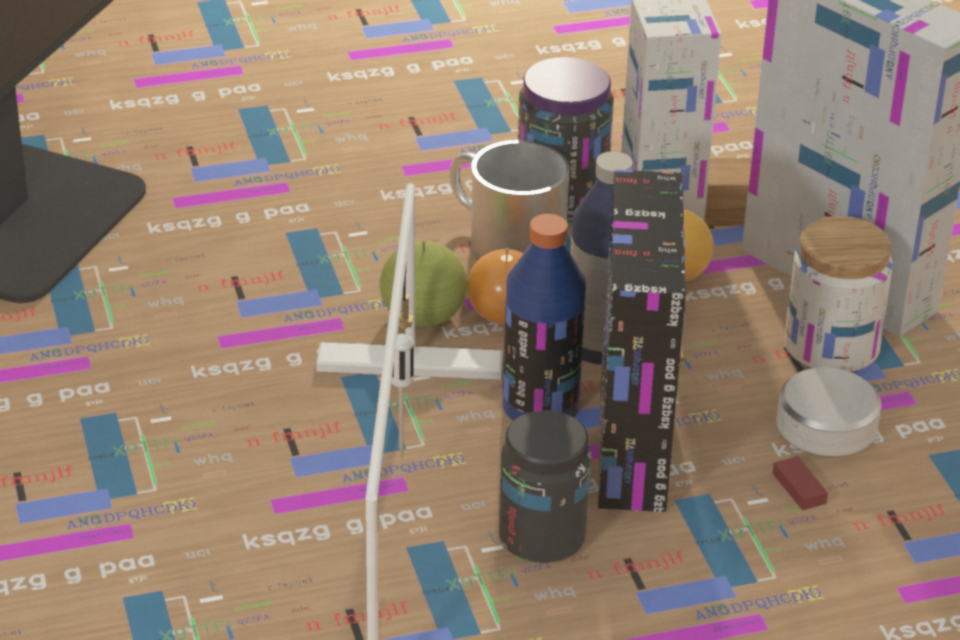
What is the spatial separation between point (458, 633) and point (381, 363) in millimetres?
325

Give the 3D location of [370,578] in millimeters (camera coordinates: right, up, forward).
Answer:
(-78, -184, 1698)

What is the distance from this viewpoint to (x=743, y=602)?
1.852 metres

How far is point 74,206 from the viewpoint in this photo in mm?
2250

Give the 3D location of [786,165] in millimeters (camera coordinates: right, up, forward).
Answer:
(275, 139, 2142)

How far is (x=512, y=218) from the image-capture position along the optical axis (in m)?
2.159

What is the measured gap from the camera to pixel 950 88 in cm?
198.7

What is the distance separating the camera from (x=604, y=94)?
219.6cm

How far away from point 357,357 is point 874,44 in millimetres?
515

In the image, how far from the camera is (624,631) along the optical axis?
1.824 m

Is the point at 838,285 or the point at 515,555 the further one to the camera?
the point at 838,285

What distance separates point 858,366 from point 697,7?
36.0 cm

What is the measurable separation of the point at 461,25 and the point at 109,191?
0.479 meters

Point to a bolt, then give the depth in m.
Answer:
(405, 314), 1.960 m

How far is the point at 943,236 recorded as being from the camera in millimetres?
2100

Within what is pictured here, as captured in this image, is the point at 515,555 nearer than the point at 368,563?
No

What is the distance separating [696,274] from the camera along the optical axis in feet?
7.109

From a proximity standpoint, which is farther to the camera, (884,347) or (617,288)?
(884,347)
